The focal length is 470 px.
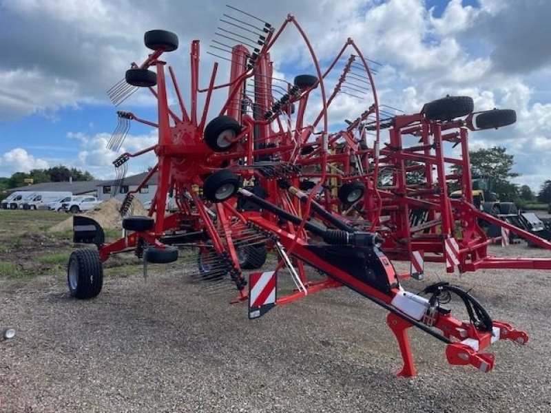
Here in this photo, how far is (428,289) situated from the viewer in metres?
3.93

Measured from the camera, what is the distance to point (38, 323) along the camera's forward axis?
17.8ft

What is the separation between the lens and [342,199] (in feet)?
21.2

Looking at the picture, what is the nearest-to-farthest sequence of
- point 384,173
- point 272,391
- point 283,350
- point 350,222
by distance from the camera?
point 272,391 → point 283,350 → point 350,222 → point 384,173

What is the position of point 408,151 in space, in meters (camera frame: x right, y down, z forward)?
(2.03, -0.84, 7.25)

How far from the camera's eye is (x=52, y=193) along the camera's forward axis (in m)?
49.5

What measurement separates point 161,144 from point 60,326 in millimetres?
2379

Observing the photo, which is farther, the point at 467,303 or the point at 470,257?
the point at 470,257

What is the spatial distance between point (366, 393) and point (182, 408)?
4.47 feet

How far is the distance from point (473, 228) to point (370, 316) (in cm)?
245

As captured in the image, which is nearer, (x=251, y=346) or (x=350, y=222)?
(x=251, y=346)

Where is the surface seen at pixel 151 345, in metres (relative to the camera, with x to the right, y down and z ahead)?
(-1.23, 1.37, 4.68)

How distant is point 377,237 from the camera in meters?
4.21

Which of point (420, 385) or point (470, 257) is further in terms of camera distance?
point (470, 257)

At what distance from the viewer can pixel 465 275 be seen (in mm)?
8828

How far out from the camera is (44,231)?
695 inches

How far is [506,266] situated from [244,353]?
13.0 feet

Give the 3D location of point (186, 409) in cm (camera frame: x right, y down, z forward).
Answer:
(-62, 144, 334)

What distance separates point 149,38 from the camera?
559 centimetres

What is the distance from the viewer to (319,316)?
561cm

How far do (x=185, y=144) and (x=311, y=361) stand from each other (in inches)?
109

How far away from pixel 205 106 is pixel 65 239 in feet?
38.0

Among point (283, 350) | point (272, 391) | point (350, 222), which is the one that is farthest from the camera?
point (350, 222)
